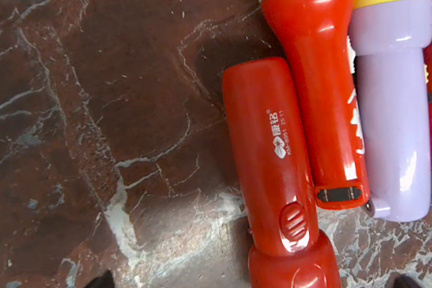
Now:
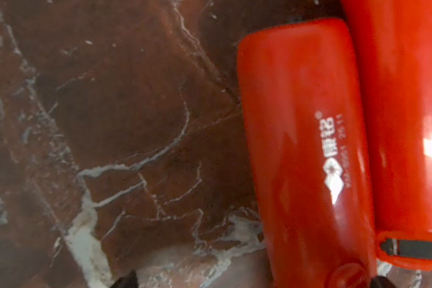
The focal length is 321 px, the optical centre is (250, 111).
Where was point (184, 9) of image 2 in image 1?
[185, 53]
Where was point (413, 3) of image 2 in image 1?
[319, 46]
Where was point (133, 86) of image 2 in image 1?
[153, 104]
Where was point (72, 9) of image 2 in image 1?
[114, 55]
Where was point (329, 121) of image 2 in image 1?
[278, 112]
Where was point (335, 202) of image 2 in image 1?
[285, 161]
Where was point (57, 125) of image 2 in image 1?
[102, 132]
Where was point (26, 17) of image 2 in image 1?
[84, 61]
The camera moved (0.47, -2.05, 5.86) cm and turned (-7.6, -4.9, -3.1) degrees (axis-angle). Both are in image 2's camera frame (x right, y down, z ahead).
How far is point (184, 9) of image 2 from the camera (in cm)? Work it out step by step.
Match in image 1: (185, 53)
Lens distortion: small, but non-square pixels can throw off triangulation
Estimated depth ≈ 11.0 cm
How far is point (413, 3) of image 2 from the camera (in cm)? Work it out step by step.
Match in image 1: (319, 46)
Lens distortion: small, but non-square pixels can throw off triangulation
Estimated depth ≈ 8.4 cm
